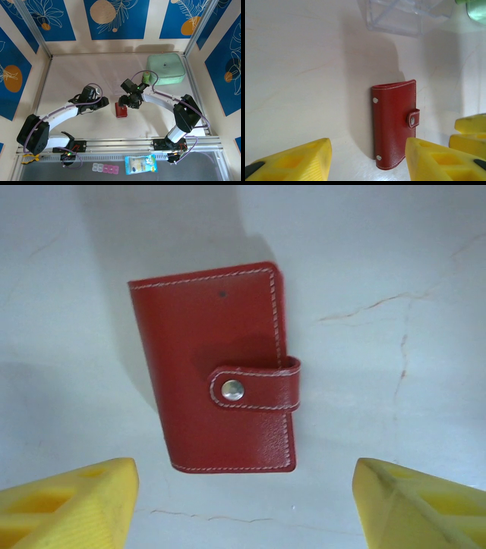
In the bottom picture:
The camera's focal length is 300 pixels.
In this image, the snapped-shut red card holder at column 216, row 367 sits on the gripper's left.
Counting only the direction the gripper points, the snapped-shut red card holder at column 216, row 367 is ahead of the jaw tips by 5.2 cm.
